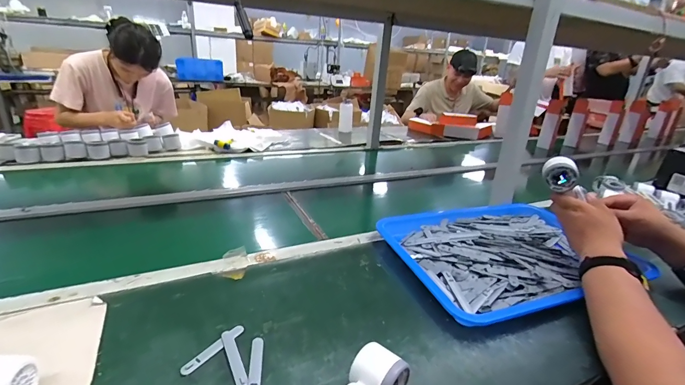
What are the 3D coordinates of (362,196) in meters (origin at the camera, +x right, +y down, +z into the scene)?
(0.085, 0.017, 1.487)

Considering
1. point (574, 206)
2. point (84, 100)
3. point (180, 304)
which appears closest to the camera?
point (180, 304)

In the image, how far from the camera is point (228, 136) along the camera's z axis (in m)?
1.381

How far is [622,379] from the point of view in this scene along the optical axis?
43.0cm

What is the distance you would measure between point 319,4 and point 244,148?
2.267ft

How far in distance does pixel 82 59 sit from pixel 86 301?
1271 mm

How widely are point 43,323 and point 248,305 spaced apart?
0.269m

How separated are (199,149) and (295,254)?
0.826 metres

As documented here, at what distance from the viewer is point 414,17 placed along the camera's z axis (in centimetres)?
128.9

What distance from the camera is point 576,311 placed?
54.9 centimetres

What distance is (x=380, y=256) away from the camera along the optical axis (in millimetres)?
696

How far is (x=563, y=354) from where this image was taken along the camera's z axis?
496mm

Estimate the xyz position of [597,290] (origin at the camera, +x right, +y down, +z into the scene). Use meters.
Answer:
(0.393, 0.151, 0.530)

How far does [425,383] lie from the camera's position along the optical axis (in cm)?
43.7

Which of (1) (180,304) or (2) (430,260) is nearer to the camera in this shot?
(1) (180,304)

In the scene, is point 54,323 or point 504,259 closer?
point 54,323

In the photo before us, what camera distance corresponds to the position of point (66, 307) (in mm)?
501

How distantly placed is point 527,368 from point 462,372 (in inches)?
4.11

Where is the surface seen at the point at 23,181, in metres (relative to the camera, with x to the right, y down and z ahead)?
(-0.991, -0.033, 1.064)

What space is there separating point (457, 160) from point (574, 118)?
0.627 meters

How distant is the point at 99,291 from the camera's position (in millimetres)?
548

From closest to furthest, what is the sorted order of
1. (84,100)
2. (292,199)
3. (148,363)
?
(148,363)
(292,199)
(84,100)

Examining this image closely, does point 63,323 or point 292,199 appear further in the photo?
point 292,199
